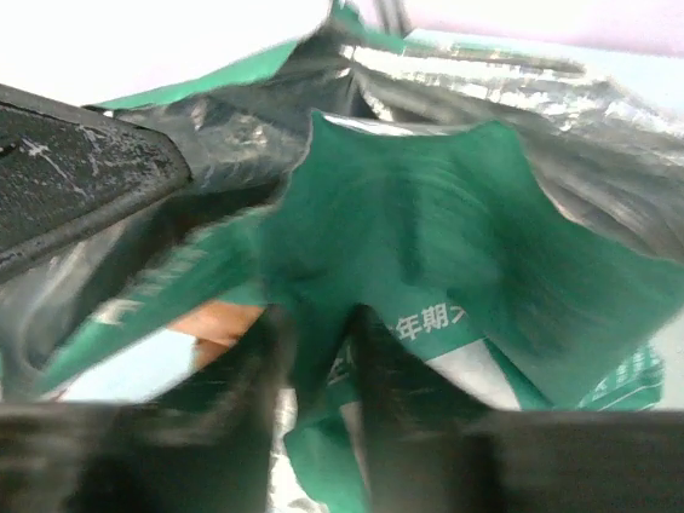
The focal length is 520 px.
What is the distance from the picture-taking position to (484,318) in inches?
5.48

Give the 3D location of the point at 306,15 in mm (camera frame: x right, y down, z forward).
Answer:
(-46, -312, 670)

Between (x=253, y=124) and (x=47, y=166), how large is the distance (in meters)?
0.053

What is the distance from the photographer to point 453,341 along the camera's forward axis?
13.7cm

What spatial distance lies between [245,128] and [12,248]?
0.210 ft

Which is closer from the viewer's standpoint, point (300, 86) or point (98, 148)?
point (98, 148)

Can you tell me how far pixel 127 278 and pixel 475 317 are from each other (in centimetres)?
9.2

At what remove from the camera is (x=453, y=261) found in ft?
0.439

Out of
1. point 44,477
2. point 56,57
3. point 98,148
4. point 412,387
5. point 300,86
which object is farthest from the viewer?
point 56,57

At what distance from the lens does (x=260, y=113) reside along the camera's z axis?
0.139 meters

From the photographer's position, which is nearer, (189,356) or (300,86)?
(300,86)

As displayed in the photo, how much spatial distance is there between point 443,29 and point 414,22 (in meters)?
0.050

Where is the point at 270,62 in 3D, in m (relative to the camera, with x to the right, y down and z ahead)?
(-0.019, -0.051, 0.137)

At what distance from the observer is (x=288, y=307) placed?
0.123m

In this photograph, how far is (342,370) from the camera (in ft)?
0.431

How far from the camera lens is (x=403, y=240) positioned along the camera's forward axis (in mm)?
131

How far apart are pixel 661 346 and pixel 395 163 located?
0.362 m

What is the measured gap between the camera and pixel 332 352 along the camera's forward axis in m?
0.132

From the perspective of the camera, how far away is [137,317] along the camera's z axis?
0.423 feet

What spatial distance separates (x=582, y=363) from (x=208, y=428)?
104 mm

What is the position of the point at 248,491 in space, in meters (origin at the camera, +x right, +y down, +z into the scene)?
(-0.014, 0.036, 0.078)

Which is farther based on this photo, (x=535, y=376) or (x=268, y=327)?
(x=535, y=376)

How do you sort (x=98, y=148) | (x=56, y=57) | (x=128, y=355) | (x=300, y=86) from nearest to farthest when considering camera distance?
(x=98, y=148), (x=300, y=86), (x=56, y=57), (x=128, y=355)
